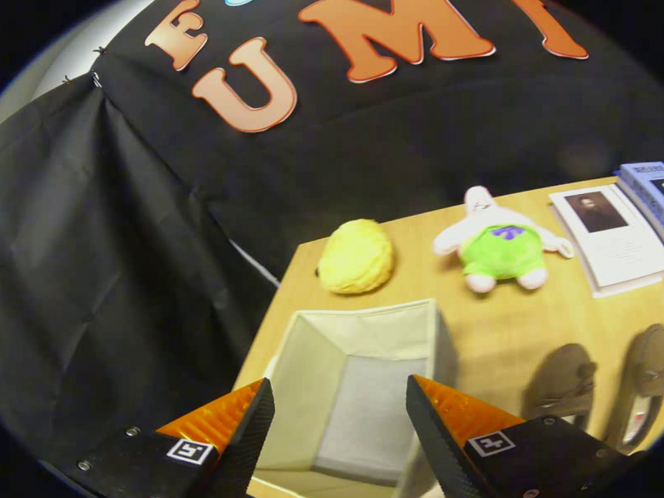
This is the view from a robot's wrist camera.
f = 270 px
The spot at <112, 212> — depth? It's roughly 708 millimetres from the lens.
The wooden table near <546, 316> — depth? It's roughly 310 millimetres from the lens.
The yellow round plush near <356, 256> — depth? It's roughly 506 millimetres from the lens.
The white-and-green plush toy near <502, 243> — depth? It's roughly 346 millimetres from the lens.
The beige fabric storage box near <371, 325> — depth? It's roughly 329 millimetres from the lens.
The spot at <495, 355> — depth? It's roughly 319 millimetres from the lens.
